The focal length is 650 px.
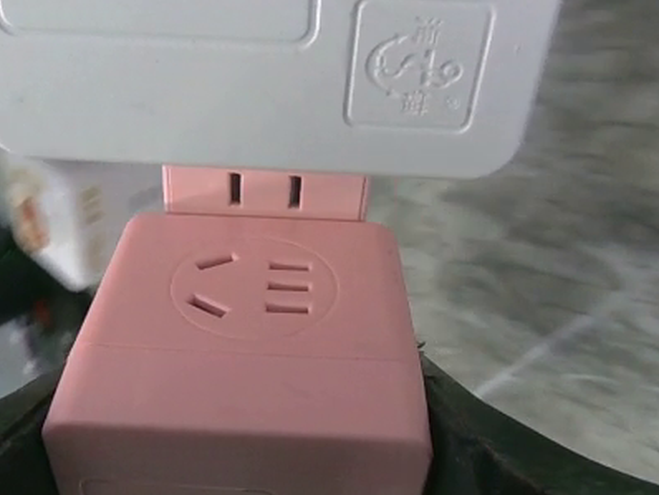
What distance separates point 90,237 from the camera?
251 millimetres

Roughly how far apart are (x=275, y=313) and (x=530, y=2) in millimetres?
60

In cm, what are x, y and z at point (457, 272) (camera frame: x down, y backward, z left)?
(1.0, -25.2, -4.8)

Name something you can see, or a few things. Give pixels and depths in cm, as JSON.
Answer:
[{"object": "white plug", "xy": [230, 12], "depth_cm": 8.7}, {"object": "pink cube plug", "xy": [237, 426], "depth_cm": 9.1}]

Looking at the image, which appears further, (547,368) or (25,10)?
(547,368)

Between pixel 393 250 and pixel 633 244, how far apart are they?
0.109m

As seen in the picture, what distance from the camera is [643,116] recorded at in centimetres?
19.1

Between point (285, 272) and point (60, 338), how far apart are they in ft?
1.534

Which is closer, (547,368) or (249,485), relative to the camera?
(249,485)

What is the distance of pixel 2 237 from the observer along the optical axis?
1.727 feet

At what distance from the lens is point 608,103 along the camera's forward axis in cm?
19.5

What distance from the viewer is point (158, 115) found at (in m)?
0.094

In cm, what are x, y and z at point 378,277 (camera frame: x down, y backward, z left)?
(0.6, -12.3, -0.9)

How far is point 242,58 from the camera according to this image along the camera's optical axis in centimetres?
9.1

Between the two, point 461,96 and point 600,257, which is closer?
point 461,96

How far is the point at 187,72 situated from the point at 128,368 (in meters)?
0.045

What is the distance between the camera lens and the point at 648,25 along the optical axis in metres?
0.181

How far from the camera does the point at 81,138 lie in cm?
9.5
